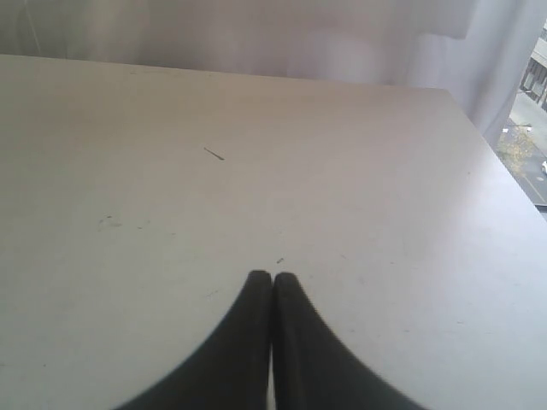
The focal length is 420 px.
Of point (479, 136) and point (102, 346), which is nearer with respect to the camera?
point (102, 346)

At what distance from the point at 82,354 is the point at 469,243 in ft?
1.03

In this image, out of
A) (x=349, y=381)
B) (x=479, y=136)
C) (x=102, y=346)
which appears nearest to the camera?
(x=349, y=381)

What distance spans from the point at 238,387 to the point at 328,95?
58.7 centimetres

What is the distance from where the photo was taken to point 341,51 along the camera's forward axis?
66.3 centimetres

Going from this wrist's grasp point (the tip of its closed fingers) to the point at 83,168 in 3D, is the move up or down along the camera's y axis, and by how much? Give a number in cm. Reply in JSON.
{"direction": "up", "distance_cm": 4.9}

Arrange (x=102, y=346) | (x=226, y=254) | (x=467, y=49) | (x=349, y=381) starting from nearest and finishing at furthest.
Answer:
1. (x=349, y=381)
2. (x=102, y=346)
3. (x=226, y=254)
4. (x=467, y=49)

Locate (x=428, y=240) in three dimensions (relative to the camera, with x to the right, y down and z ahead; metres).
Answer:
(0.136, 0.048, 0.369)

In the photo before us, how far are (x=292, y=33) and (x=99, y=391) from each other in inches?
21.78

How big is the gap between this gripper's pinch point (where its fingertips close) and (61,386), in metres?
0.20

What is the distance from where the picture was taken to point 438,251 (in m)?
0.36

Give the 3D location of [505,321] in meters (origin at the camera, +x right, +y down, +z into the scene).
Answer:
(0.166, 0.097, 0.303)

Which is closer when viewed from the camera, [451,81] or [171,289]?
[171,289]

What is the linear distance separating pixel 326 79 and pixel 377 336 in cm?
48.8

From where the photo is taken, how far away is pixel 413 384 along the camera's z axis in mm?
261

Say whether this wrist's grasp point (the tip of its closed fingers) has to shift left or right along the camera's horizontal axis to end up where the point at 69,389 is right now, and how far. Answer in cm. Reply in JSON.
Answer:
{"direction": "left", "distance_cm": 11.9}

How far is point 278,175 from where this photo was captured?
1.454ft

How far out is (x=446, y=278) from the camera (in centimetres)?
33.4

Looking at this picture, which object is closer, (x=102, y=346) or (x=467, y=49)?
(x=102, y=346)

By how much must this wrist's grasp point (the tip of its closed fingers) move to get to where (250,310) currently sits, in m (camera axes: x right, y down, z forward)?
(-0.004, -0.005, -0.029)

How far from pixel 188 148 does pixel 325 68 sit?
1.005 feet

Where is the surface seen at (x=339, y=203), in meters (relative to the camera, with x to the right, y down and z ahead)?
(0.065, 0.018, 0.408)

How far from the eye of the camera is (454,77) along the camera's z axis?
672 mm

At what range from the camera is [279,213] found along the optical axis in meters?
0.39

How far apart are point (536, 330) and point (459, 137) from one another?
285 millimetres

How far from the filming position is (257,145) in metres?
0.49

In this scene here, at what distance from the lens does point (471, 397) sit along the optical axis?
0.26m
